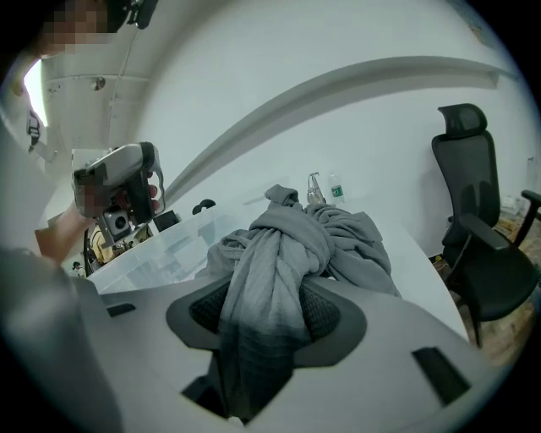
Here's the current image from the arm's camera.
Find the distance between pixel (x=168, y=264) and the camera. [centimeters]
About 42.2 centimeters.
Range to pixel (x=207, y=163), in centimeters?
About 111.6 centimeters.
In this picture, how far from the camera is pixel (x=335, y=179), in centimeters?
About 73.1 centimeters.
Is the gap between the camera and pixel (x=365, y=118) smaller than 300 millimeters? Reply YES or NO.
NO.
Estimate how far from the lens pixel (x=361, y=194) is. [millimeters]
About 692 millimeters.
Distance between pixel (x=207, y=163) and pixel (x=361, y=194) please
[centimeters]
About 128.8 centimeters.
